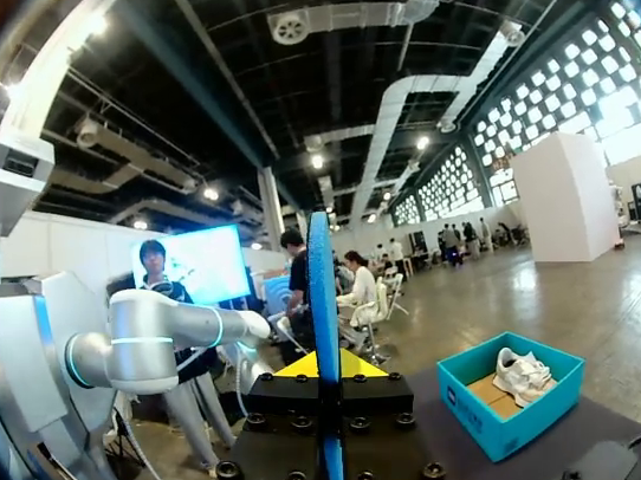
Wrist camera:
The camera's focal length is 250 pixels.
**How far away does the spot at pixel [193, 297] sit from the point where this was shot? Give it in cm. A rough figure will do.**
189 cm

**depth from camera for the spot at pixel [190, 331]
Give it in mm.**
430 mm

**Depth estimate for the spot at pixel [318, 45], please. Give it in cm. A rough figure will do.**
335 cm

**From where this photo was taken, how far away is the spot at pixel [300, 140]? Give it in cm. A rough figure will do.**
609 cm

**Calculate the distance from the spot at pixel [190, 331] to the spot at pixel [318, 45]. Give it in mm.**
4616 mm

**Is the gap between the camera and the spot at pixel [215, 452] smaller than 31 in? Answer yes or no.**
no

